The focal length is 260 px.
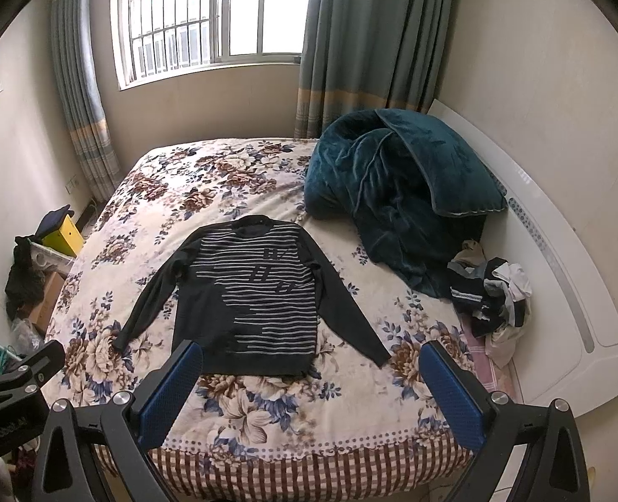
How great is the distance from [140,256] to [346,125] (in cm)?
105.2

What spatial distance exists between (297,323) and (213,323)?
0.248m

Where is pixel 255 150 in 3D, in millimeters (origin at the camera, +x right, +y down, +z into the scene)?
(-294, -561, 1329)

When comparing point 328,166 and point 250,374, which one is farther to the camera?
point 328,166

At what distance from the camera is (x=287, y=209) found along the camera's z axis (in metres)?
1.039

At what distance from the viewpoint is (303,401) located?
574mm

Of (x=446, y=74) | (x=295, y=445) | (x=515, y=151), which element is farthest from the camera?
(x=446, y=74)

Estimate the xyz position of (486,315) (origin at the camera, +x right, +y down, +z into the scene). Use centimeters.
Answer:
(60.6, 20.9, 70.1)

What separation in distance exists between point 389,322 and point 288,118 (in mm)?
1410

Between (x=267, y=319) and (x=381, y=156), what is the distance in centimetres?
73.3

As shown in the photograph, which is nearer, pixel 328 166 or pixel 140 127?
pixel 328 166

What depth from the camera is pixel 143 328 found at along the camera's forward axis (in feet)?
2.112

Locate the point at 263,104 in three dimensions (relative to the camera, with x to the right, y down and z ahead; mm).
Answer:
(-291, -956, 1450)

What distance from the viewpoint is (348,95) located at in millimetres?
1364

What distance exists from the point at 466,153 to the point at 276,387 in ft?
3.504

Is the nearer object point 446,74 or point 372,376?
point 372,376

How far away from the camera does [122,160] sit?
5.160 feet

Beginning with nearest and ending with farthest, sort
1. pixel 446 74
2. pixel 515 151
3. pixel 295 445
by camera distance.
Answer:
1. pixel 295 445
2. pixel 515 151
3. pixel 446 74

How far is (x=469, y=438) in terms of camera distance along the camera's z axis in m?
0.061

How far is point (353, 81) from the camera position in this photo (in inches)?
50.25

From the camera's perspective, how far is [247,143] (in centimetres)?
137.7

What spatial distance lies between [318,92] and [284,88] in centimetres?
22.5

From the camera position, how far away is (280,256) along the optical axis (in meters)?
0.878
